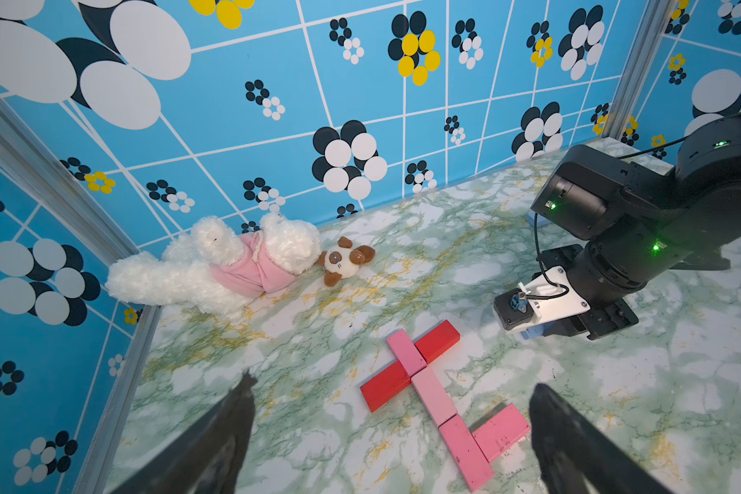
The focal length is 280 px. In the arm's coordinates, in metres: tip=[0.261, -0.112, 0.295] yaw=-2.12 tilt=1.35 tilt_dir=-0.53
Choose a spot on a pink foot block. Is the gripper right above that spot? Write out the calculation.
Pink foot block: pixel (506, 427)
Where the gripper would land: below the picture
Error right in the picture ≈ 0.107 m
Error up in the picture ≈ 0.077 m
Picture right, in the arm's axes = (cos(yaw), sin(yaw)) = (cos(-2.12), sin(-2.12)) = (-0.522, -0.853)
Picture up, in the arm's axes = (-sin(yaw), cos(yaw)) = (0.853, -0.522)
Move = error right * picture right + error up * picture up = 0.107 * (-0.522, -0.853) + 0.077 * (0.853, -0.522) = (0.010, -0.131) m
Goal = tip + move = (0.261, -0.112) + (0.010, -0.131) = (0.271, -0.243) m
Length of the move = sqrt(0.010^2 + (-0.131)^2) = 0.131 m
Lined up (within 0.02 m)? 0.131 >= 0.02, so no
